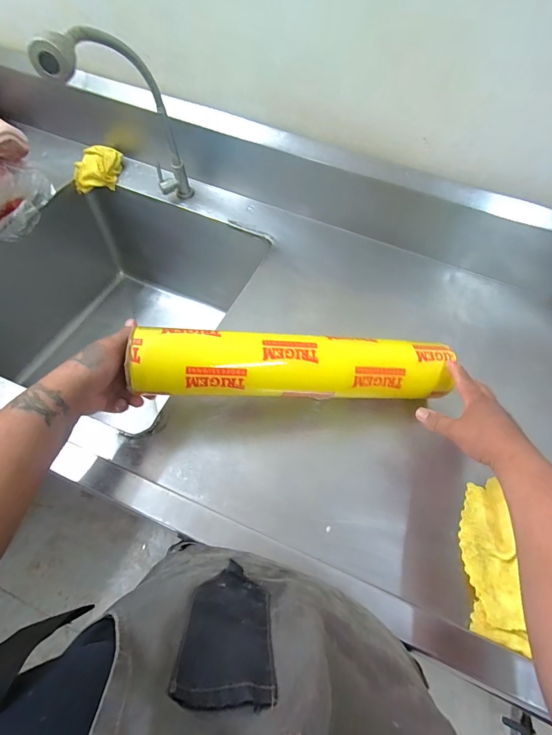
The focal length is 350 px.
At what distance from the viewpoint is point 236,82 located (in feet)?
2.199

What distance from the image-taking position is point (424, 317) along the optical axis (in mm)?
678

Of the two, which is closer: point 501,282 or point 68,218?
point 501,282

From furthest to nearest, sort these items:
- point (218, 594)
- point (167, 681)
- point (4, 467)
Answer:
point (4, 467)
point (218, 594)
point (167, 681)

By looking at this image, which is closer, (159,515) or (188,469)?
(159,515)

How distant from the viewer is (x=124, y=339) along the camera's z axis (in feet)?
1.455

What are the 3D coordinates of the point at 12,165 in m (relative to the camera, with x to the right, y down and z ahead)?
(-0.531, -0.408, 0.704)

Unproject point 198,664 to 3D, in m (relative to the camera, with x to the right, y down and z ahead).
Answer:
(-0.048, 0.184, 0.216)

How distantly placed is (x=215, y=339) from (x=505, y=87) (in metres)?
0.611

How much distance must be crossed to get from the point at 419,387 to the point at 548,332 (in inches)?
14.03

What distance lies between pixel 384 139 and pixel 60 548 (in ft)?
4.857

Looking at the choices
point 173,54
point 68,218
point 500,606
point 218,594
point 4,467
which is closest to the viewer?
point 218,594

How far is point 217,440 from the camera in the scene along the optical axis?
1.706ft

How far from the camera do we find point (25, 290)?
839 mm

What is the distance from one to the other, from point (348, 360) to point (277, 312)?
0.226 meters

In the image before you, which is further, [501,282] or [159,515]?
[501,282]

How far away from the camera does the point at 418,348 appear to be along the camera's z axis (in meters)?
0.522

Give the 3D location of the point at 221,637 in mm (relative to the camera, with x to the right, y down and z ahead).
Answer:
(-38, 188, 243)

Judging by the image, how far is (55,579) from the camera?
3.721 feet

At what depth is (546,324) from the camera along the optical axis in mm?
679

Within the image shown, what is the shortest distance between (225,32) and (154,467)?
758 millimetres

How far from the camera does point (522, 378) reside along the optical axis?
62.0 centimetres

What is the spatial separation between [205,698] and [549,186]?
820mm
